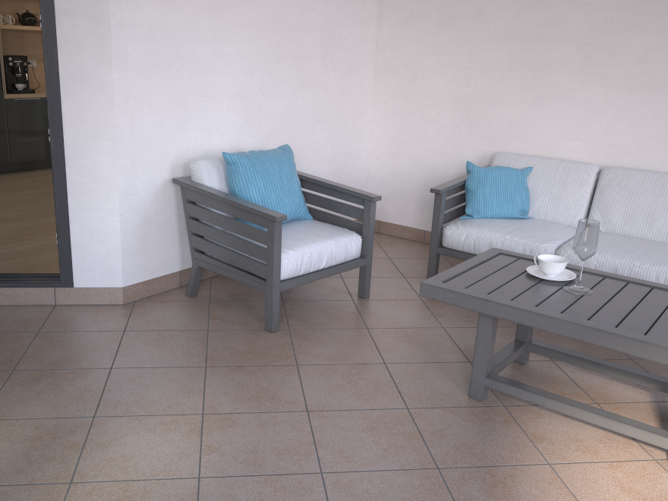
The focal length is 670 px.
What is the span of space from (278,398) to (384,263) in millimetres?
1980

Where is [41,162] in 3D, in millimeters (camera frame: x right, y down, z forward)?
(-3333, -998, 7593)

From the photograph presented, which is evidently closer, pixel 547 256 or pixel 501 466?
pixel 501 466

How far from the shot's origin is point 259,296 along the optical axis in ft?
12.4

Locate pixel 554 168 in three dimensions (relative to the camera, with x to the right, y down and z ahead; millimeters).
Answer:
(1341, -496, 4147)

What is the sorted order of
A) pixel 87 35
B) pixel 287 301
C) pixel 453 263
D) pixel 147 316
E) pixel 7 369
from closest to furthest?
pixel 7 369
pixel 87 35
pixel 147 316
pixel 287 301
pixel 453 263

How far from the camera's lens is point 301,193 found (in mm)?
3773

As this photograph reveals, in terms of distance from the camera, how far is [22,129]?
7.28 meters

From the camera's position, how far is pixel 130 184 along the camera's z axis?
343 centimetres

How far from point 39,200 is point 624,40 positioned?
16.3 feet

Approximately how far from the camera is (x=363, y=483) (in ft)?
7.15

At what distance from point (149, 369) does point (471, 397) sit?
1.36 metres

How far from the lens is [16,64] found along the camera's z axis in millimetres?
7197

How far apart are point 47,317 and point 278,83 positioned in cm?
195

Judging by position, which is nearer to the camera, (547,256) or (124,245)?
(547,256)

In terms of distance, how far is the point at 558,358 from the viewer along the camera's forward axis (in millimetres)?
3005

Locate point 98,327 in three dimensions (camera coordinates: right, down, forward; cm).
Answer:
(-115, 38, 325)

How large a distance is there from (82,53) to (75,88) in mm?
167

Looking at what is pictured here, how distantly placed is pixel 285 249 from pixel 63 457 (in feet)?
4.80

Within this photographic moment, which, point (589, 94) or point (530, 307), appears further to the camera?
point (589, 94)

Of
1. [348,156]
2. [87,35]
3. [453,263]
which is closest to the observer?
[87,35]

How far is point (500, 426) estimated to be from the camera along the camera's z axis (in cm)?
257

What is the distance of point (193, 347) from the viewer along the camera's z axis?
310cm
